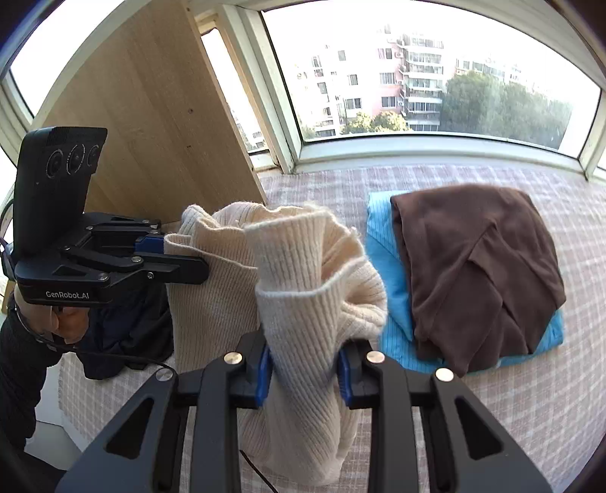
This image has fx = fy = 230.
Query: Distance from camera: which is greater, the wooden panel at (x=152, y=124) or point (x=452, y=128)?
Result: Point (x=452, y=128)
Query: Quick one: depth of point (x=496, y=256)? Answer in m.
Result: ~0.158 meters
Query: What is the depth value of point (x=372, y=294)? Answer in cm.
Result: ~10.5 centimeters
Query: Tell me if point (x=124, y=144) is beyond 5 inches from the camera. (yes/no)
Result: Yes
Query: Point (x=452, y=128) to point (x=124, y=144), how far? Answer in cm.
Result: ~63.4 centimeters
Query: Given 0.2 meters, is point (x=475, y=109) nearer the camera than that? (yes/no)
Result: No
